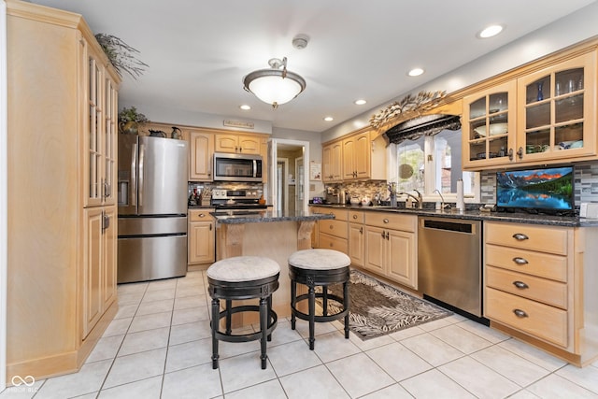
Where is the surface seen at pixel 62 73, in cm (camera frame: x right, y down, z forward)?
(-141, -75, 155)

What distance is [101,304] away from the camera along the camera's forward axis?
2.01 metres

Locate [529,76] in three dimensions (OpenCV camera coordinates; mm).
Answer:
(1893, -1014, 2129)

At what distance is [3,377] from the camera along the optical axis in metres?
1.42

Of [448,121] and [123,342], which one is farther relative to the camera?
[448,121]

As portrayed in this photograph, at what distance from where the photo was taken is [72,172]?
1.57 meters

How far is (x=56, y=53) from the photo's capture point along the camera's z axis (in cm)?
153

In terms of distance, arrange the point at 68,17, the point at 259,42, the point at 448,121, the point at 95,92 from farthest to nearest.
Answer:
1. the point at 448,121
2. the point at 259,42
3. the point at 95,92
4. the point at 68,17

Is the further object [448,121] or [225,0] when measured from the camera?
[448,121]

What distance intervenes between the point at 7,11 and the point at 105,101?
2.25 feet

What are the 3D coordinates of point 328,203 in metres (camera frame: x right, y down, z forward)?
(0.60, 0.08, 5.30)

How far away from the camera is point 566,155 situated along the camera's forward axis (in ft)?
6.29

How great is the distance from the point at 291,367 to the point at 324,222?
116 inches

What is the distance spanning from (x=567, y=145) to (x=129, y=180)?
4.30m

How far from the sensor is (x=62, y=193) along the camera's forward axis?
1.55 m

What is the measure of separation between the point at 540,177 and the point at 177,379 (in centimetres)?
308

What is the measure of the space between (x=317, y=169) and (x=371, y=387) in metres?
4.27

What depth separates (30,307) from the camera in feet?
4.90

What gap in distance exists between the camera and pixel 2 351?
141 cm

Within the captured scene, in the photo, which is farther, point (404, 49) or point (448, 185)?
point (448, 185)

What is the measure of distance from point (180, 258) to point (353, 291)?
2292mm

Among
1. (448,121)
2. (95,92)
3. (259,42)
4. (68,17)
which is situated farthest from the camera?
(448,121)

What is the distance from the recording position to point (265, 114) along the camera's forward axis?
14.1ft
